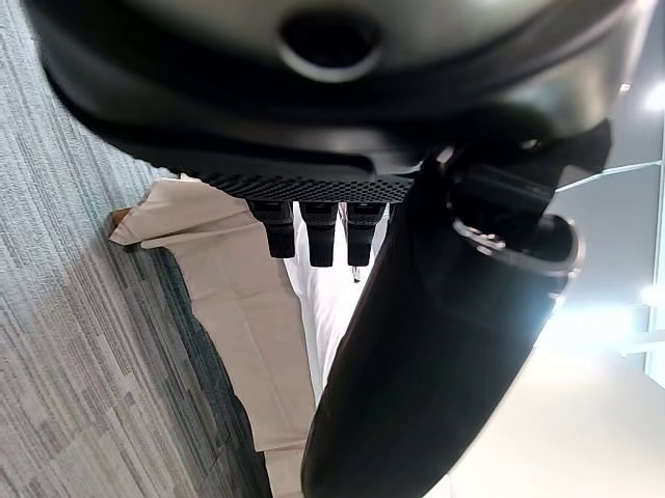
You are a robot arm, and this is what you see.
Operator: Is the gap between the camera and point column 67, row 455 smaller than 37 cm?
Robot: no
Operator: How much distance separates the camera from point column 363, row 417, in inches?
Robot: 3.0 in
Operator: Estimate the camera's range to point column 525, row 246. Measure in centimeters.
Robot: 6.2 cm
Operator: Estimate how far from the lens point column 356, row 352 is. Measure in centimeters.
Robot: 7.7 cm
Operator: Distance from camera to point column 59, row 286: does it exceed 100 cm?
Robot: no
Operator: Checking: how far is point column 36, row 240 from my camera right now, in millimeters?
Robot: 630 mm
